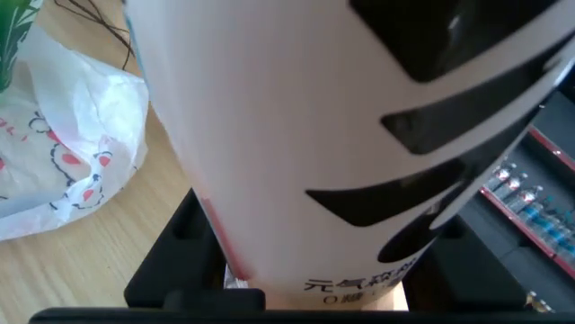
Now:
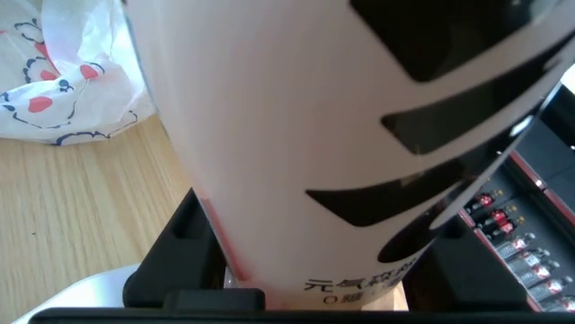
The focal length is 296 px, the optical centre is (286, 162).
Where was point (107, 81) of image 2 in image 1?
[115, 158]
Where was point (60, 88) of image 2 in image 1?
[94, 179]
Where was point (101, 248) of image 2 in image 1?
hidden
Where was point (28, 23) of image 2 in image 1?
[35, 119]
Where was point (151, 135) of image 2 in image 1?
[147, 170]
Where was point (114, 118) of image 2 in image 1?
[125, 177]
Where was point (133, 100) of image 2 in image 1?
[132, 158]
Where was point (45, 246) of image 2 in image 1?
[118, 274]
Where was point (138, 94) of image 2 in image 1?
[135, 153]
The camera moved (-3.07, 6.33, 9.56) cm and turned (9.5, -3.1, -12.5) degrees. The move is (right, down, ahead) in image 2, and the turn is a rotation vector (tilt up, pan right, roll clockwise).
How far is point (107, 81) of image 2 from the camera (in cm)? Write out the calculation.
Same point in image 1: (115, 158)
Lens distortion: small
Without the rotation = (115, 158) rotated by (-9.5, 3.1, 12.5) degrees = (135, 172)
Parallax in y = 172 - 81 = 91 px
Pixels from centre = 172 - 162 = 10 px
Depth = (focal length × move down - pixels from centre × move ahead) / parallax = (296 × 6.33 - 10 × 9.56) / 91 = (1873.68 - 95.6) / 91 = 1778.08 / 91 = 19.5 cm
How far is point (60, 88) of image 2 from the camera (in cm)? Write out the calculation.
Same point in image 1: (94, 179)
Lens distortion: small
Without the rotation = (94, 179) rotated by (-9.5, 3.1, 12.5) degrees = (109, 187)
Parallax in y = 187 - 88 = 99 px
Pixels from centre = 187 - 162 = 25 px
Depth = (focal length × move down - pixels from centre × move ahead) / parallax = (296 × 6.33 - 25 × 9.56) / 99 = (1873.68 - 239) / 99 = 1634.68 / 99 = 16.5 cm
